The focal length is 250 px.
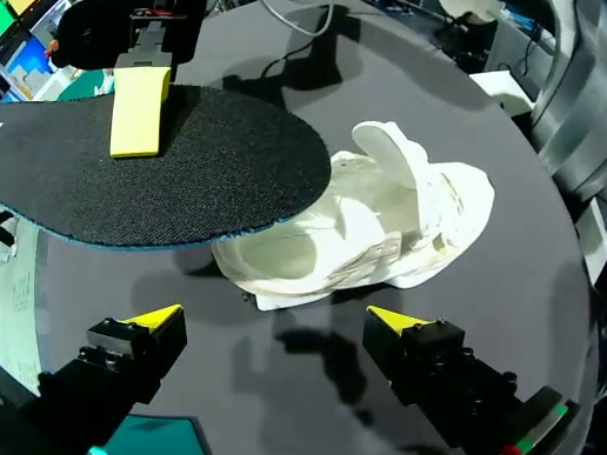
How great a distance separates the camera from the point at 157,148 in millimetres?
83

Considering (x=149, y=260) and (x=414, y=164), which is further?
(x=149, y=260)

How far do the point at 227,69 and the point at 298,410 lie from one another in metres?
0.580

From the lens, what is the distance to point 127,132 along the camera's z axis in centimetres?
7.6

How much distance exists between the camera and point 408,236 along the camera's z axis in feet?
0.534

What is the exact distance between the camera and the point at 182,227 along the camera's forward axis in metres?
0.079

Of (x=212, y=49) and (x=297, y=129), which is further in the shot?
(x=212, y=49)

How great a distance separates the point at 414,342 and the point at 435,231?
128 mm

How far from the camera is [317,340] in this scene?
0.238 metres

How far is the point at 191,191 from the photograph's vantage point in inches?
3.39

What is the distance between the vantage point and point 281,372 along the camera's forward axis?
0.754 feet

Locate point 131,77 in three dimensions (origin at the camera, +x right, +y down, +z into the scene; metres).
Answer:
(-0.071, -0.063, 0.071)

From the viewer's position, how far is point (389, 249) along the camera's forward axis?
16.4 cm

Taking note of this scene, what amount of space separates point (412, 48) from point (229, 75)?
14.93 inches

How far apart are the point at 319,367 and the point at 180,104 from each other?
253 millimetres

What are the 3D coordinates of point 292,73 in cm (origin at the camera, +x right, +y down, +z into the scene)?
(-1.6, -27.5, 38.4)

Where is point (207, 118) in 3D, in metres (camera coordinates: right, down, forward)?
(-0.045, -0.052, 0.103)

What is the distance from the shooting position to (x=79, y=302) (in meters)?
0.287

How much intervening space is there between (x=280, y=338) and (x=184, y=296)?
0.422ft

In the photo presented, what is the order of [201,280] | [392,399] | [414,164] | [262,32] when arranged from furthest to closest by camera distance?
[262,32]
[201,280]
[392,399]
[414,164]

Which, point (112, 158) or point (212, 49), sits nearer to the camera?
point (112, 158)

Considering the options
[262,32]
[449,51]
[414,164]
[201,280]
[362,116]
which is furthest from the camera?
[449,51]

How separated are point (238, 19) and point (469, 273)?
2.727ft
